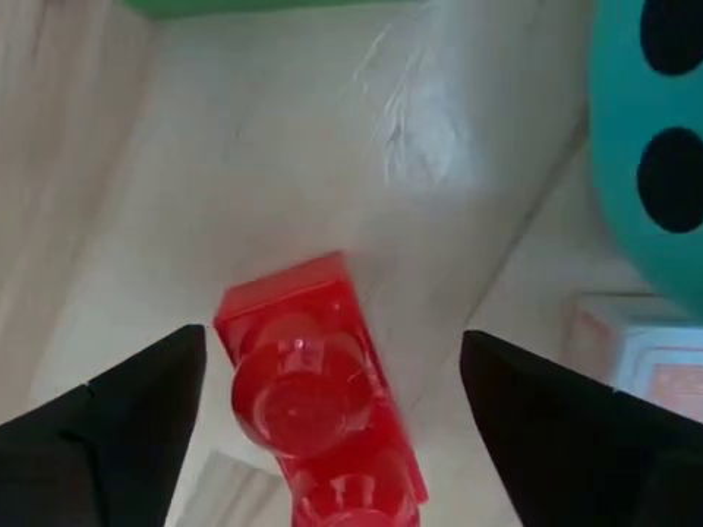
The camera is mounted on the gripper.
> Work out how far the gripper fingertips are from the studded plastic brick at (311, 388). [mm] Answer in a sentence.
The distance separating the studded plastic brick at (311, 388) from the fingertips is 18 millimetres.
